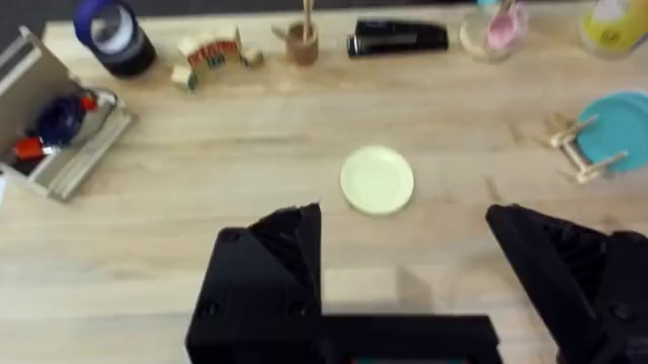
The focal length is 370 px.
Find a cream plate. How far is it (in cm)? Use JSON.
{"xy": [377, 178], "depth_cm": 58.8}
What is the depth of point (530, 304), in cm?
52.5
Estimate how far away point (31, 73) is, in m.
0.543
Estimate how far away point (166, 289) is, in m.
0.537
